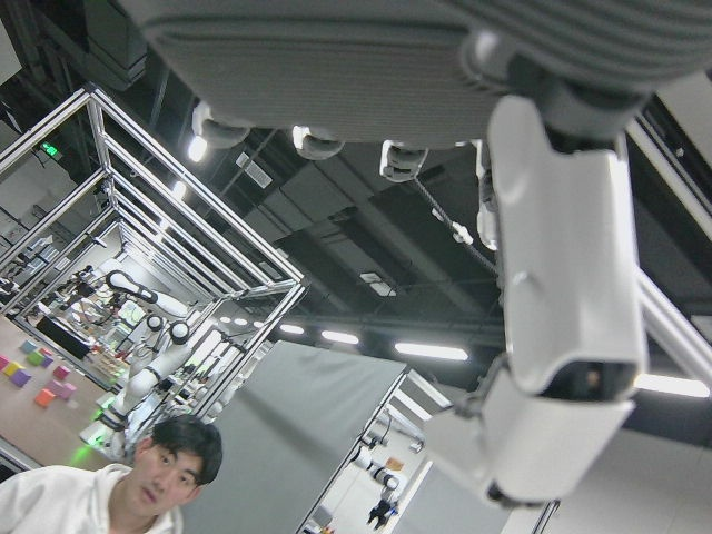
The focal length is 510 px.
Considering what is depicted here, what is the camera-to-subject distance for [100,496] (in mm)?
1287

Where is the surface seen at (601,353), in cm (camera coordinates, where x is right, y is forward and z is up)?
(3.9, 8.2, -1.4)

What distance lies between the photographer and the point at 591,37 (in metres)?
0.07

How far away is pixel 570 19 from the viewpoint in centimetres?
6.9

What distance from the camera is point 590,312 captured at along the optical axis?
8.3cm

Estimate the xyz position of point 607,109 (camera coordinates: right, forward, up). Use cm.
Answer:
(3.9, 8.1, 2.4)

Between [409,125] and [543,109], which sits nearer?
[543,109]

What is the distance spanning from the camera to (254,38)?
84 mm

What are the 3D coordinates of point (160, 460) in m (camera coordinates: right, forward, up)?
(-0.486, 1.265, -0.481)

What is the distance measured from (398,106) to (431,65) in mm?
15

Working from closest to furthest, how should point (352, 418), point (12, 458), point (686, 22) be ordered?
point (686, 22) → point (12, 458) → point (352, 418)

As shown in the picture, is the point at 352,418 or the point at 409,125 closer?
the point at 409,125

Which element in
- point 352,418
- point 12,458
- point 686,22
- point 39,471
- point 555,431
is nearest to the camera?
point 686,22

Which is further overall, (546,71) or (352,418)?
(352,418)

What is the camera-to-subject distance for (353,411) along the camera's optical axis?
2567 millimetres

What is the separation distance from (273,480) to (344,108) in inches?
111.31

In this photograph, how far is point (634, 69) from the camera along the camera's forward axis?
74 mm

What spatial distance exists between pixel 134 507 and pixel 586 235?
4.738ft

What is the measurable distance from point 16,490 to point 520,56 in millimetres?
1505

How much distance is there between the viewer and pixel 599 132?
3.30 inches

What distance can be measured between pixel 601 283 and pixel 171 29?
82 mm

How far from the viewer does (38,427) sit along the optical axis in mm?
2190

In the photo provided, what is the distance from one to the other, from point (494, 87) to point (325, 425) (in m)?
2.73
